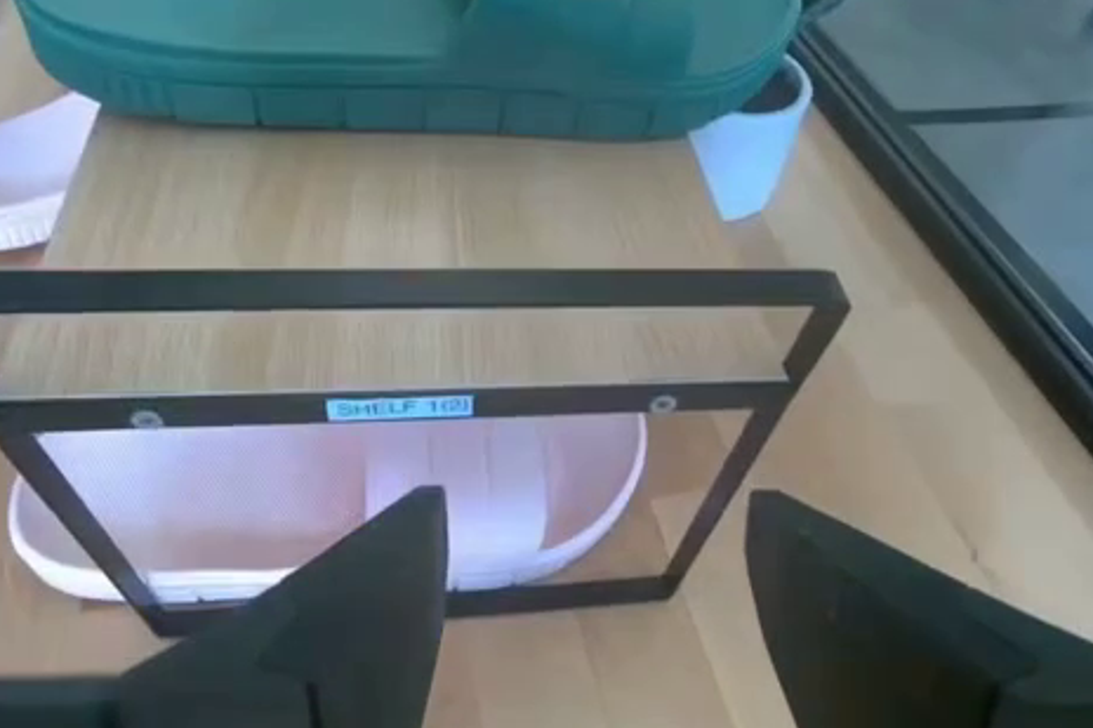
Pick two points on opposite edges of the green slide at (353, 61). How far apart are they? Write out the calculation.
Real span ≈ 23.8 cm
Endpoints: (41, 61), (778, 61)
Span in pixels = 778 - 41 = 737 px
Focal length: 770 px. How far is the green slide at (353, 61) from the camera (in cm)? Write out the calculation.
Depth = focal length · real span / span in pixels = 770 · 23.8 / 737 = 24.9 cm
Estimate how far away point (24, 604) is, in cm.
29.2
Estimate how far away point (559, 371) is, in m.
0.20
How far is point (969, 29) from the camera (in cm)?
256.8
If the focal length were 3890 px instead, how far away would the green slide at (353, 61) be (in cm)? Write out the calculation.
Depth = focal length · real span / span in pixels = 3890 · 23.8 / 737 = 125.6 cm
